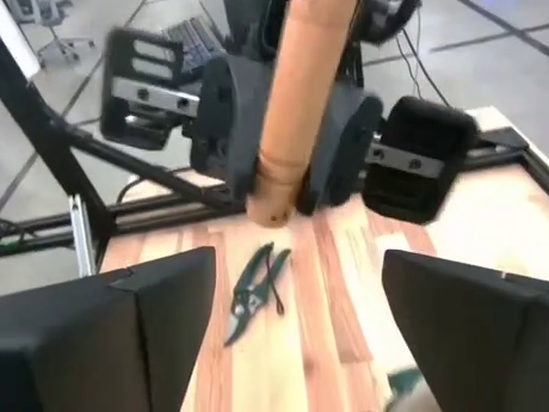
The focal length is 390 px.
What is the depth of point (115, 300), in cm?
5.5
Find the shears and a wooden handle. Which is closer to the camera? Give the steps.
Shears: pixel (258, 294), depth ≈ 53.9 cm
Wooden handle: pixel (300, 91), depth ≈ 10.5 cm
Depths: 10.5 < 53.9
Closer to the camera: wooden handle
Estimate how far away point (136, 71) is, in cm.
18.5
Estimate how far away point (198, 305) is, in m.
0.091
